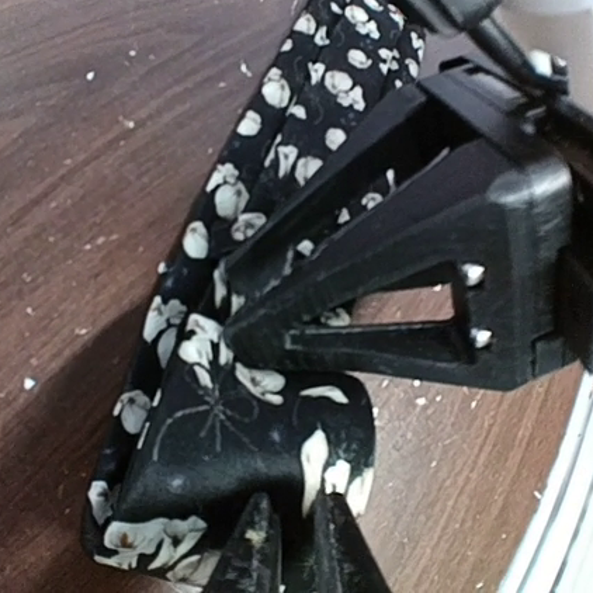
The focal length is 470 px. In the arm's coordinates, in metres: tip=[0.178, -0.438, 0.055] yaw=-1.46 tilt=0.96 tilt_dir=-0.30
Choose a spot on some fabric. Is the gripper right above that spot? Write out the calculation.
Fabric: pixel (212, 430)
Spot straight below the gripper: (297, 510)
Error right in the image ≈ -0.018 m
Error up in the image ≈ 0.017 m
Image right, in the arm's axes = (cos(yaw), sin(yaw)) = (cos(-1.46), sin(-1.46)) = (0.111, -0.994)
Image up, in the arm's axes = (-sin(yaw), cos(yaw)) = (0.994, 0.111)
Move = error right * image right + error up * image up = -0.018 * (0.111, -0.994) + 0.017 * (0.994, 0.111) = (0.015, 0.020) m
New position = tip + move = (0.178, -0.438) + (0.015, 0.020) = (0.193, -0.418) m
Distance to move = sqrt(0.015^2 + 0.020^2) = 0.025 m
Lined up (within 0.02 m)? 0.025 >= 0.02, so no
